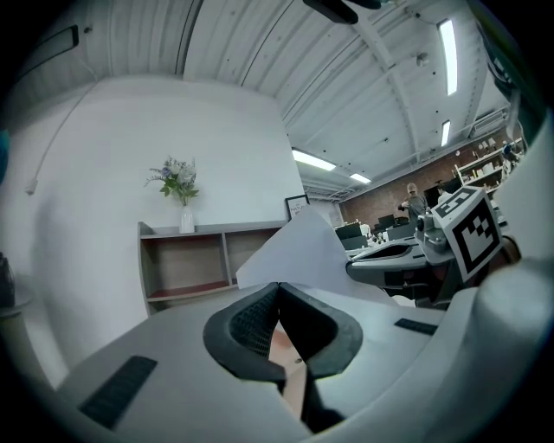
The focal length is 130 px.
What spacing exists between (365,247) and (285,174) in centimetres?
243.4

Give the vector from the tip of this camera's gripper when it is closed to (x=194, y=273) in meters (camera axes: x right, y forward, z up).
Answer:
(-0.381, 0.396, -0.186)

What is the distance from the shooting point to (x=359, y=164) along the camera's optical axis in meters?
3.51

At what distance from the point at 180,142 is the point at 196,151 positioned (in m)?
0.13

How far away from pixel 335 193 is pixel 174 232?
5.08 m

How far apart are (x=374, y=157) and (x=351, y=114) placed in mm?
2084

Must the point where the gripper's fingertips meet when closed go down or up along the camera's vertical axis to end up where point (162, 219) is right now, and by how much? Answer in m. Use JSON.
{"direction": "up", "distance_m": 0.059}

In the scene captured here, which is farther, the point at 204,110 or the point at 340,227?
the point at 340,227

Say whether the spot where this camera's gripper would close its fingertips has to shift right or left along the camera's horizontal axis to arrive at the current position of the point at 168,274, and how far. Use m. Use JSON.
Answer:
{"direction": "left", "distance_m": 0.480}

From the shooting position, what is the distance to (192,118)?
2.225 feet

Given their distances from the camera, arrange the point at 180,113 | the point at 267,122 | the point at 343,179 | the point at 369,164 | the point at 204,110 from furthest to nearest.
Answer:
the point at 343,179, the point at 369,164, the point at 267,122, the point at 204,110, the point at 180,113

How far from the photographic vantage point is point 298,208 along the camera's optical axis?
0.87m

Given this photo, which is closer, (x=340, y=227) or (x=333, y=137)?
(x=333, y=137)

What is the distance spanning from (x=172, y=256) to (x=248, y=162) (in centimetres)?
70.5

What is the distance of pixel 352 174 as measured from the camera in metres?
3.32

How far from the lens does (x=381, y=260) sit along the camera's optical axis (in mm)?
134

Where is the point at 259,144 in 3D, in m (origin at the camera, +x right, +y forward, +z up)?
(-0.142, 0.925, 0.587)

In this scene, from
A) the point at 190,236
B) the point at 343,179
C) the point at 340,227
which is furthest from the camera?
the point at 343,179

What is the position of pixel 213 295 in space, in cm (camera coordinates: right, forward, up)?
(-29.4, 51.7, -34.4)

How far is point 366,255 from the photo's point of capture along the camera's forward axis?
0.534 ft

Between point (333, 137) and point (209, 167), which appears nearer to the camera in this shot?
point (209, 167)

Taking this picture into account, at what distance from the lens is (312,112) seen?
1.68m

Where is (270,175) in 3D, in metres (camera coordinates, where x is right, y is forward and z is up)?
(-0.050, 0.896, 0.322)

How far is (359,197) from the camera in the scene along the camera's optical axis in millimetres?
5121

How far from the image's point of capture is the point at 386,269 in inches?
4.66

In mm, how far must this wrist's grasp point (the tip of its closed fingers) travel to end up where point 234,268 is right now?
569

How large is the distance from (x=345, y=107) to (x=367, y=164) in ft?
8.61
